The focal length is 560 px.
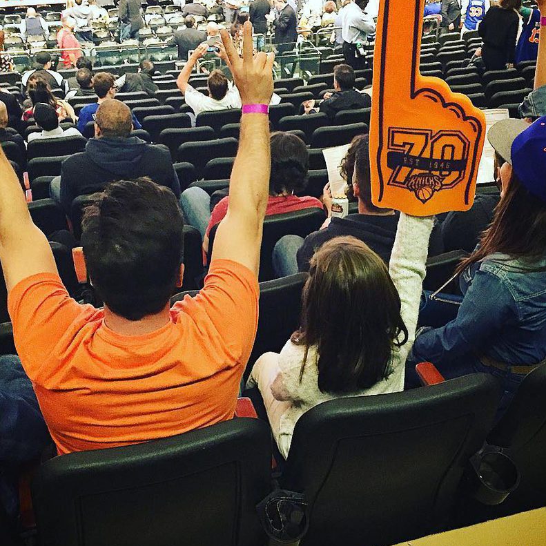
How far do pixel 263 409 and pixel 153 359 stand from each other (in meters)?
0.79

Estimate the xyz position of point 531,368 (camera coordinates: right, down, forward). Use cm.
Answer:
(75, 27, 162)

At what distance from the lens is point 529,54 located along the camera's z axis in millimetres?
6512

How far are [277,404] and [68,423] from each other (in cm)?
63

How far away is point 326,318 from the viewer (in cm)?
131

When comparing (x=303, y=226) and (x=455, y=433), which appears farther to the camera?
(x=303, y=226)

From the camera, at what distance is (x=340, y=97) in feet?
14.8

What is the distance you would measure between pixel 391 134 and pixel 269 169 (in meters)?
0.30

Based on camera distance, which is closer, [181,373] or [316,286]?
[181,373]

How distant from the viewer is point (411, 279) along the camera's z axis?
1356mm

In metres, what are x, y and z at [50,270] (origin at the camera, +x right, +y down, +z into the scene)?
(-0.45, -0.01, 1.13)

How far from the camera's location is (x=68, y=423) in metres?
1.10

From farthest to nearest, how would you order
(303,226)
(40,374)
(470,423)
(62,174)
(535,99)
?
(62,174) > (303,226) > (535,99) > (470,423) > (40,374)

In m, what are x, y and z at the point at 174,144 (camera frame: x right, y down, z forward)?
(-0.73, -0.95, 4.10)

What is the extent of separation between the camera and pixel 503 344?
160 cm

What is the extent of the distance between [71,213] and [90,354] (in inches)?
81.1

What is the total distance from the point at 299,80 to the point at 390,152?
6.20 metres

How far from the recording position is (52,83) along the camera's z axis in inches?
259

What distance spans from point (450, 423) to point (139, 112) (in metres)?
4.27

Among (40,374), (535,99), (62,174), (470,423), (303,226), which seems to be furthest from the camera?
(62,174)

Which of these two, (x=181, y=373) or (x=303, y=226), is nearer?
(x=181, y=373)

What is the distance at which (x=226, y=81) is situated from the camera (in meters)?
4.74

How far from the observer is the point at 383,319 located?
1.31 metres
